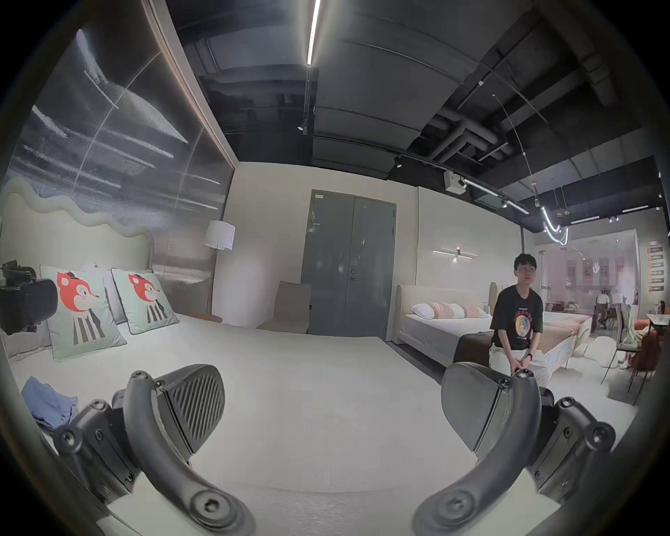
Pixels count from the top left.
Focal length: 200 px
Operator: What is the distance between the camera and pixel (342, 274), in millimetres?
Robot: Its depth is about 3022 millimetres.
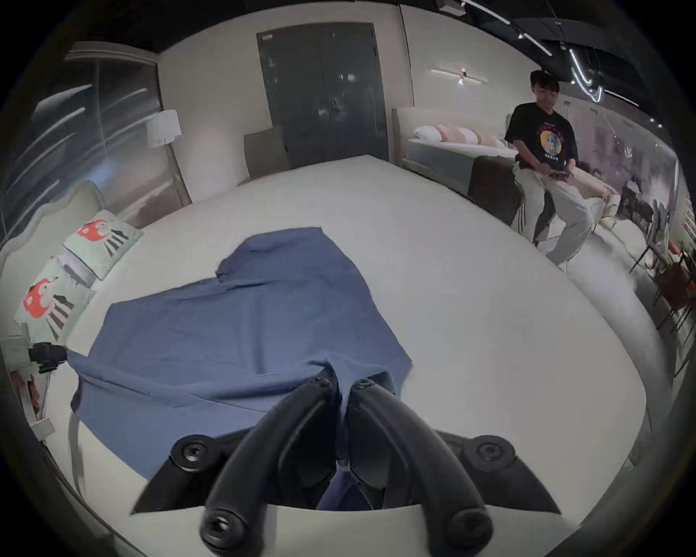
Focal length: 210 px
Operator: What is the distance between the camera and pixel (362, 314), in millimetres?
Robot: Its depth is about 225 millimetres.
